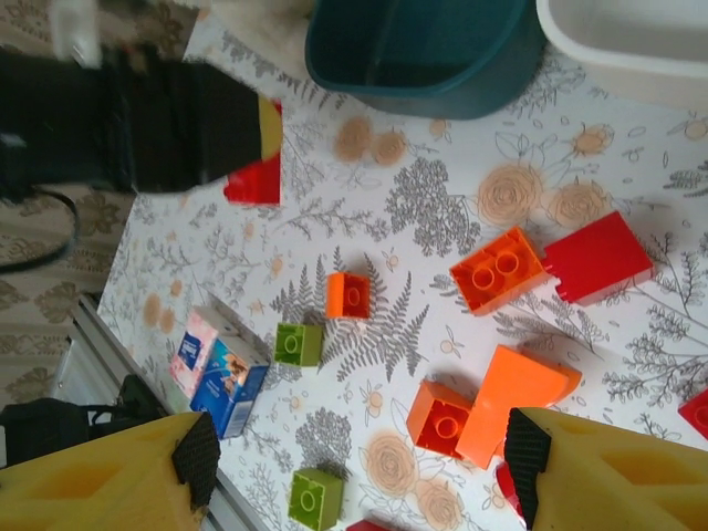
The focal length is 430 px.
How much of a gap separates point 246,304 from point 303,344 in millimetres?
109

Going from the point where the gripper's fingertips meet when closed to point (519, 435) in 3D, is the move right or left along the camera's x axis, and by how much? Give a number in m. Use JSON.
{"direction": "right", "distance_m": 0.032}

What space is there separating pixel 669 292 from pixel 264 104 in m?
0.227

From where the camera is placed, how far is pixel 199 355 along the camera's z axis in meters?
0.397

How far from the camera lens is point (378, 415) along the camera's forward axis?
303 millimetres

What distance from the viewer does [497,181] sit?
0.912 feet

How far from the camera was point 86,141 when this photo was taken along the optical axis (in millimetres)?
185

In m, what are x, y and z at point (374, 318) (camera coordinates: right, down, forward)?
(0.013, 0.039, 0.319)

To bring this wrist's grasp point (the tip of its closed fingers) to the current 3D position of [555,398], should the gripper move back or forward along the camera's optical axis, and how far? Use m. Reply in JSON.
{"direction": "forward", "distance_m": 0.116}

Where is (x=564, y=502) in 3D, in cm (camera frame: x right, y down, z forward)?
(3.4, 3.9, 7.1)

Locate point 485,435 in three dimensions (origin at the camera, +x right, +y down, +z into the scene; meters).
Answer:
(0.067, 0.089, 0.226)

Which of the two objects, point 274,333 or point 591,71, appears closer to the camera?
point 591,71

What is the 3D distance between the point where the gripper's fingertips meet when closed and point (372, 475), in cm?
23.4

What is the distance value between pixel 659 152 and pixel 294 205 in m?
0.273

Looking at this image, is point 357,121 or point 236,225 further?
point 236,225

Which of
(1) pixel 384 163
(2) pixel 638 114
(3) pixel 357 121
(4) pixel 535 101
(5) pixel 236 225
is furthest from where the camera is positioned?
(5) pixel 236 225

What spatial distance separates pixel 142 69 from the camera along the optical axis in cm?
18.6

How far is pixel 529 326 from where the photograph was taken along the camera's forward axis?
9.91 inches

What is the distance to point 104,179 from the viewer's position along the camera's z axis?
0.657ft

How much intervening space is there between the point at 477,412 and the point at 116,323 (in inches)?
20.08

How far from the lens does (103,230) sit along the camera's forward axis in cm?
64.7

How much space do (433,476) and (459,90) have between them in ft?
0.764

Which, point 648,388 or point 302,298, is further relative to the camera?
point 302,298

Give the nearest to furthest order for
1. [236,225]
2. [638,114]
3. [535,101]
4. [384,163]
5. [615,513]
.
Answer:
[615,513], [638,114], [535,101], [384,163], [236,225]

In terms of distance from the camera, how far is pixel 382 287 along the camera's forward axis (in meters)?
0.319

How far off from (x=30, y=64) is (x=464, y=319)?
0.254 meters

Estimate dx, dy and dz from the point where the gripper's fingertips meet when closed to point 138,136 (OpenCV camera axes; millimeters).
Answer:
(-93, -90, 88)
